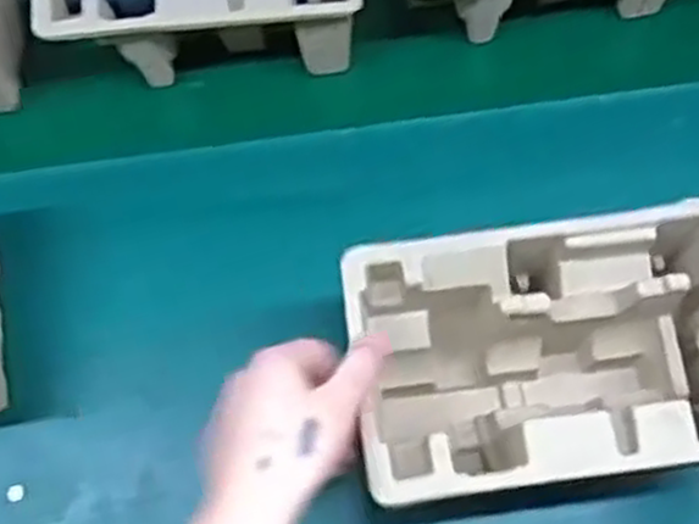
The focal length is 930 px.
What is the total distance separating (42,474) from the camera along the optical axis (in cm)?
64.9

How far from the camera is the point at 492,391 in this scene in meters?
0.610

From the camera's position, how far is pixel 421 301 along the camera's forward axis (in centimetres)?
55.4

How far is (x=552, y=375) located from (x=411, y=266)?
15.1cm

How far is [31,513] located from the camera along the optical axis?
2.110 ft

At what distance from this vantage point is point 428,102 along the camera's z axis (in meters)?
0.803

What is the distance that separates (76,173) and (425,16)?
0.307 metres

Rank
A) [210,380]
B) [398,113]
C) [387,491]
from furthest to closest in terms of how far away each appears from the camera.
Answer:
[398,113] > [210,380] > [387,491]

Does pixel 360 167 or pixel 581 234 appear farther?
pixel 360 167

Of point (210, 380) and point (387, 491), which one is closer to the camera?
point (387, 491)

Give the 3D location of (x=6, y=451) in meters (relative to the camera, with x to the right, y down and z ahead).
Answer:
(-0.235, 0.130, 0.648)

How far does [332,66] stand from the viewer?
27.91 inches

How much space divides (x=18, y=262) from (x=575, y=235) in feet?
1.254

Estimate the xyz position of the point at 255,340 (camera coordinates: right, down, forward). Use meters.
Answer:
(-0.069, 0.059, 0.696)

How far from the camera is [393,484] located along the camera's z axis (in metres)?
0.493

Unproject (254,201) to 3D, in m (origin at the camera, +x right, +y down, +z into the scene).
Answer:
(-0.070, -0.045, 0.691)

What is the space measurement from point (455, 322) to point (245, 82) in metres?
0.289

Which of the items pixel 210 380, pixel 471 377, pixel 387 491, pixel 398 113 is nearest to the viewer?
pixel 387 491

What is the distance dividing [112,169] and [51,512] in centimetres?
24.0

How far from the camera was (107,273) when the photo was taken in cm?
66.2

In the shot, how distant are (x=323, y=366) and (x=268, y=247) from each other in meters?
0.196

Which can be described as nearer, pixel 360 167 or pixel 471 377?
pixel 471 377

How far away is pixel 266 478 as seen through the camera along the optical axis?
437mm
